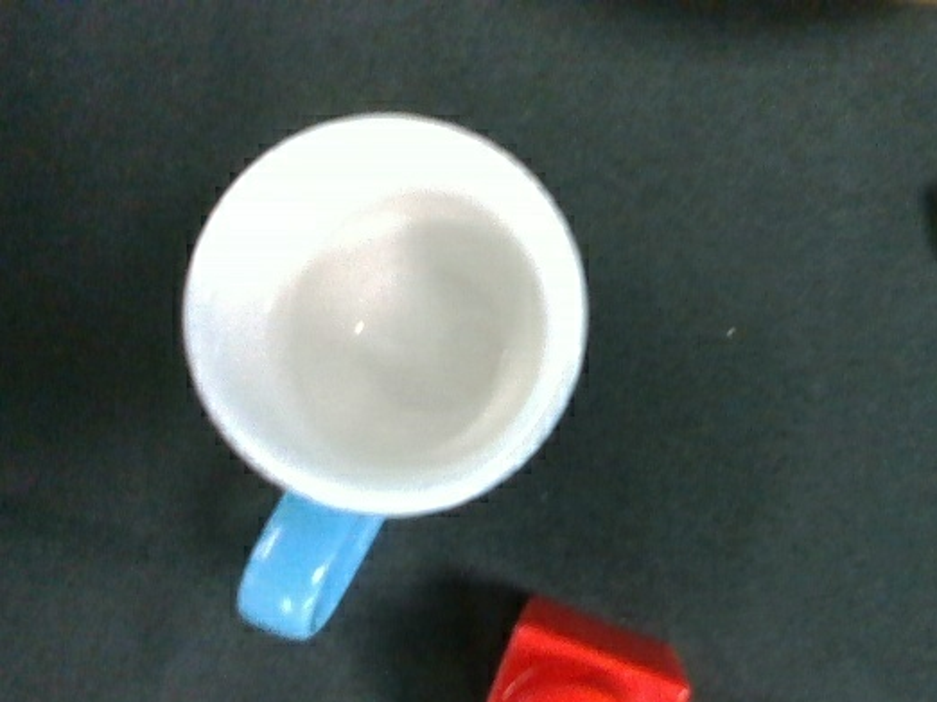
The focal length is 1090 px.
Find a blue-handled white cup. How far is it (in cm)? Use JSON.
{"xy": [385, 297], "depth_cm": 21.3}
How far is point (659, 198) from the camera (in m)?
0.22
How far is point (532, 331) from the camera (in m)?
0.19
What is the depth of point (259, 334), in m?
0.18
